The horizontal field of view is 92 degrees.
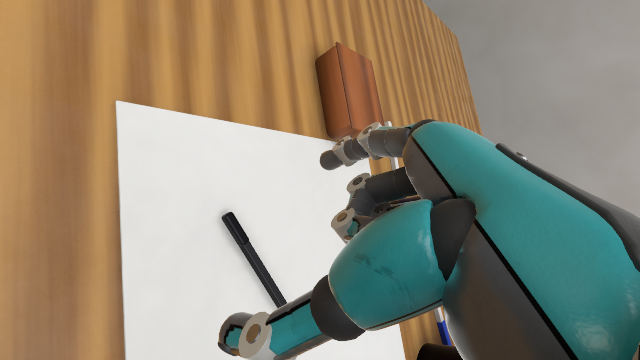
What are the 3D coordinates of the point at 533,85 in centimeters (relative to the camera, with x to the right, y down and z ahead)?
(110.2, -48.8, 160.0)

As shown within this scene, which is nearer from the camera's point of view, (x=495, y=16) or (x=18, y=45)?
(x=18, y=45)

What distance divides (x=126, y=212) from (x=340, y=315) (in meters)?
0.231

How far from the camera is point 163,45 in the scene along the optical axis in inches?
11.64

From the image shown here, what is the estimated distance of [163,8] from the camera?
0.305m

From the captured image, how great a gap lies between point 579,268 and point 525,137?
6.249 feet

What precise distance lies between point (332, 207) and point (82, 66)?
29.5 cm

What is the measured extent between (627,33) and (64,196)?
2.031m

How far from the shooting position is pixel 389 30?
71.5cm

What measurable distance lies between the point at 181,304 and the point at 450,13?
2182 mm

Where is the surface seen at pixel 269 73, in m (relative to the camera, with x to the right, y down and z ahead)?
(-0.064, -0.135, 0.393)

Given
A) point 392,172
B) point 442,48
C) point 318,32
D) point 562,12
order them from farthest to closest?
point 562,12
point 442,48
point 318,32
point 392,172

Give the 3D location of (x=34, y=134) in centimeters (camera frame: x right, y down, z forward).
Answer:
(-19.5, -3.1, 21.1)

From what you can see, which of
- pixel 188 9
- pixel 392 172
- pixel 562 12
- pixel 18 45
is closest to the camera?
pixel 392 172

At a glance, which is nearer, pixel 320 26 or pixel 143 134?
pixel 143 134

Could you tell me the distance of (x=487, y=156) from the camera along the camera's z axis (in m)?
0.063

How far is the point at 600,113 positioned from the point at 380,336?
1649 millimetres

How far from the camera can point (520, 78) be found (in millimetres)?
1639

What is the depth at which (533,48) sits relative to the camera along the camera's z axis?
5.258 feet

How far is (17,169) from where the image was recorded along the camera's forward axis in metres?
0.201

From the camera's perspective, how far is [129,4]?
28.1cm

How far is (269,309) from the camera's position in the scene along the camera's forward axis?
31.0 cm

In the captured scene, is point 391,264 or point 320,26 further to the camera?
point 320,26
